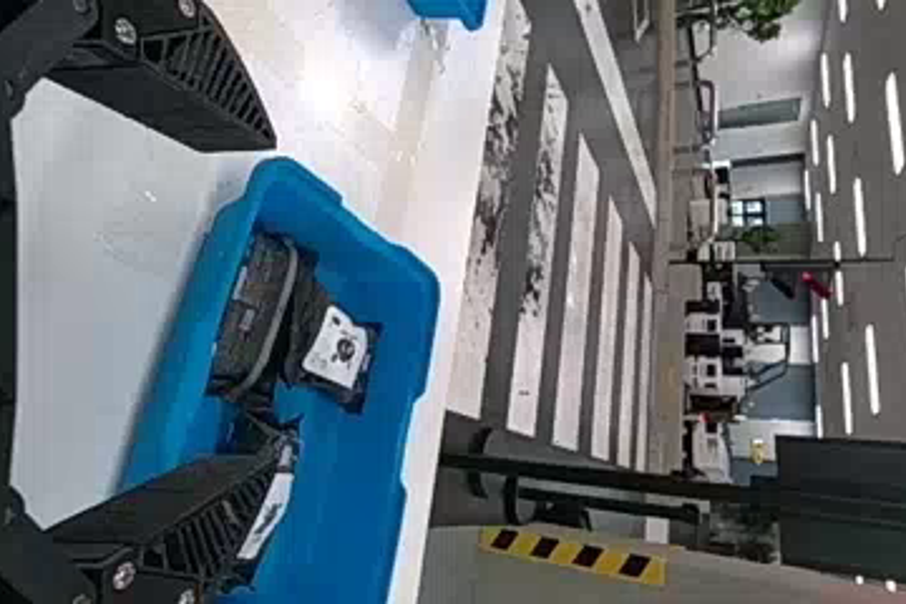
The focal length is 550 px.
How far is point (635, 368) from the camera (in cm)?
582.7
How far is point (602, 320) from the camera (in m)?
4.543
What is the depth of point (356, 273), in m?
0.510
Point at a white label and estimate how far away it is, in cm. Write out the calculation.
Position in the image: (333, 358)
Edges: (326, 379), (351, 324)
Size in the image = √((351 − 326)² + (379 − 324)²) = 60 px
Physical size ≈ 5.1 cm
Distance from the camera = focal length × physical size / size in the image = 550 × 5.1 / 60 = 46.8 cm
